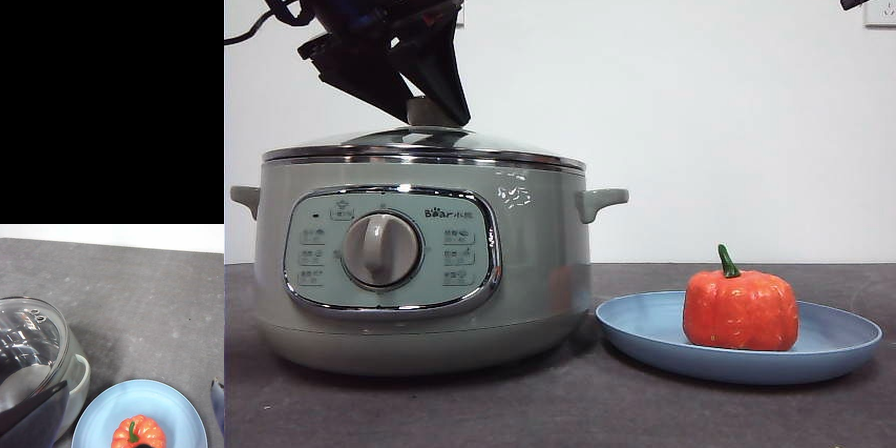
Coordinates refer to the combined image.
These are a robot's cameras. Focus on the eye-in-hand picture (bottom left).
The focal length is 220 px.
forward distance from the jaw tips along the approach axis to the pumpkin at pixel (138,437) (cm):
12.4
